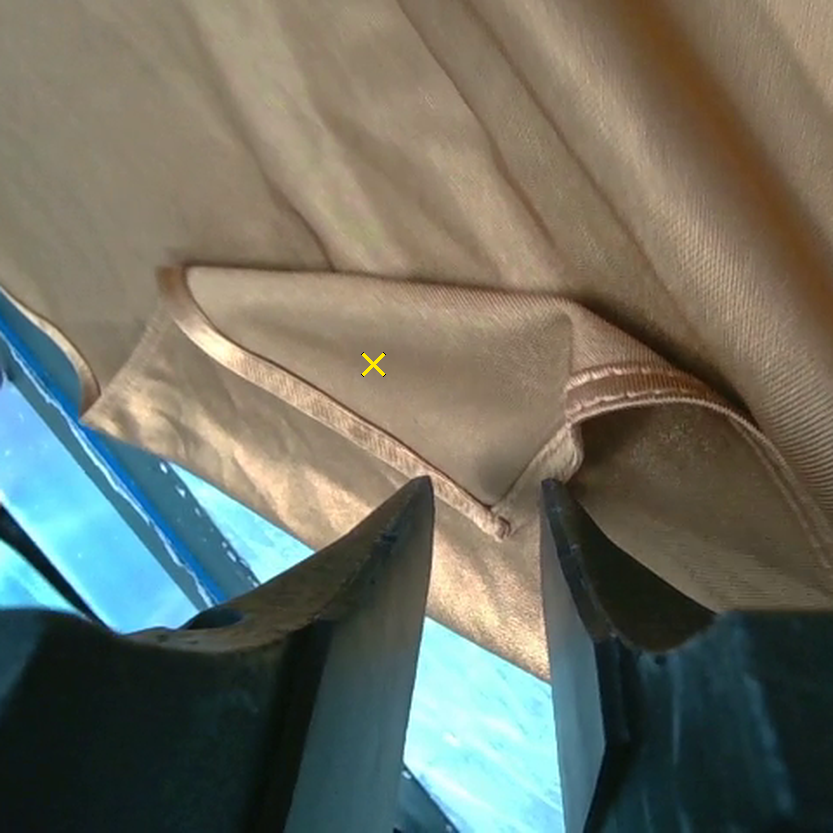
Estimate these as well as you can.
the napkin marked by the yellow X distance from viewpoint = 170 millimetres
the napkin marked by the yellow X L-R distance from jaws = Left 28 millimetres
